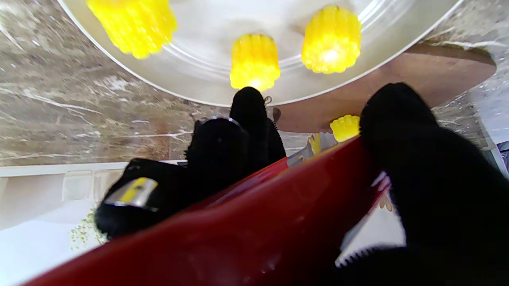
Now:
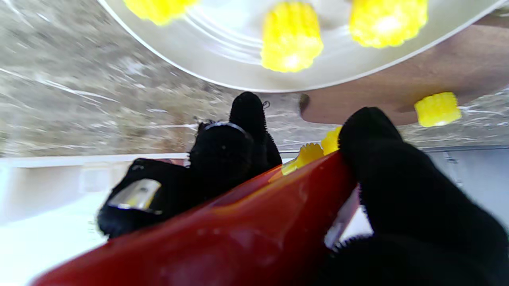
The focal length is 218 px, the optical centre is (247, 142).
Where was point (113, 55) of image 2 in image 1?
[99, 74]
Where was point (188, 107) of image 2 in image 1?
[170, 118]
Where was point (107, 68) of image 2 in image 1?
[92, 84]
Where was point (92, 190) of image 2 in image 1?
[73, 198]
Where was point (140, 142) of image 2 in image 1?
[124, 151]
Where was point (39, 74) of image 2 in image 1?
[27, 89]
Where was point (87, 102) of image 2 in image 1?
[72, 114]
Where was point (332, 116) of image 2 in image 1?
[303, 125]
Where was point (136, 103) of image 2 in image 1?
[120, 114]
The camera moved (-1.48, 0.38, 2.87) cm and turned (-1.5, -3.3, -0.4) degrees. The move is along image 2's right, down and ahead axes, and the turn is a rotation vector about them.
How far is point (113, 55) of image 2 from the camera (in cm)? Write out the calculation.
Match in image 1: (99, 74)
Lens distortion: small
Corrected for the turn = (99, 74) rotated by (1.5, 3.3, 0.4) degrees = (116, 69)
Disparity in y = 69 − 55 = 14 px
Pixels from centre = 69 − 142 = -73 px
Depth = (focal length × move down − pixels from centre × move ahead) ÷ disparity = (218 × 0.38 − (-73) × 2.87) ÷ 14 = (82.84 − (-209.51)) ÷ 14 = 292.35 ÷ 14 = 20.9 cm
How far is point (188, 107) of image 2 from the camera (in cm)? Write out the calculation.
Match in image 1: (170, 118)
Lens distortion: small
Corrected for the turn = (170, 118) rotated by (1.5, 3.3, 0.4) degrees = (184, 112)
Disparity in y = 112 − 107 = 5 px, too small to triangulate
Estimated depth ≈ 31.3 cm
